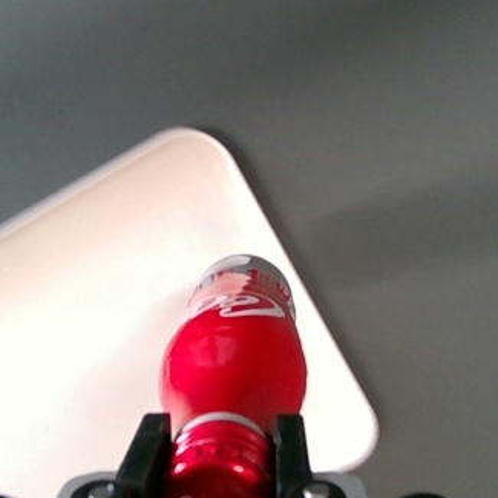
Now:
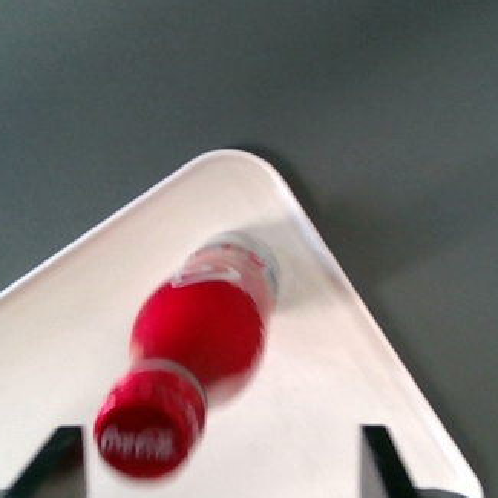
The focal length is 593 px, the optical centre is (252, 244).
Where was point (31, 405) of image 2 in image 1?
[19, 328]
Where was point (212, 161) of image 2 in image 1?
[180, 140]
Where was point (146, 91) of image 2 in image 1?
[130, 77]
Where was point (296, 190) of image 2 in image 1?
[247, 170]
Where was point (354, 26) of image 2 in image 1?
[305, 39]
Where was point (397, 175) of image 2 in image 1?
[330, 164]
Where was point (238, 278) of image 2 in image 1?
moved
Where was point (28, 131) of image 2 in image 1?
[31, 102]
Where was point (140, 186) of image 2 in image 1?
[120, 156]
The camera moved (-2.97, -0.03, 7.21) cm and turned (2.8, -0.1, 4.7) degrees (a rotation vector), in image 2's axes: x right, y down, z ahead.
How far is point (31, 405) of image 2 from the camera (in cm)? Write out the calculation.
In image 1: (19, 328)
Lens distortion: small
With the camera's turn undone = (19, 328) rotated by (-2.8, 0.1, -4.7) degrees = (27, 377)
Shift in y = 377 − 405 = -28 px
Pixels from centre = 377 − 244 = 133 px
Depth = (focal length × move down − pixels from centre × move ahead) ÷ shift = (593 × (-0.03) − 133 × 7.21) ÷ (-28) = (-17.79 − 958.93) ÷ (-28) = -976.72 ÷ (-28) = 34.9 cm
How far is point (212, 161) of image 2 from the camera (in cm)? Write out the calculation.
In image 1: (180, 140)
Lens distortion: small
With the camera's turn undone = (180, 140) rotated by (-2.8, 0.1, -4.7) degrees = (175, 176)
Shift in x = 175 − 212 = -37 px
Pixels from centre = 175 − 252 = -77 px
Depth = (focal length × move right − pixels from centre × move ahead) ÷ shift = (593 × (-2.97) − (-77) × 7.21) ÷ (-37) = (-1761.21 − (-555.17)) ÷ (-37) = -1206.04 ÷ (-37) = 32.6 cm
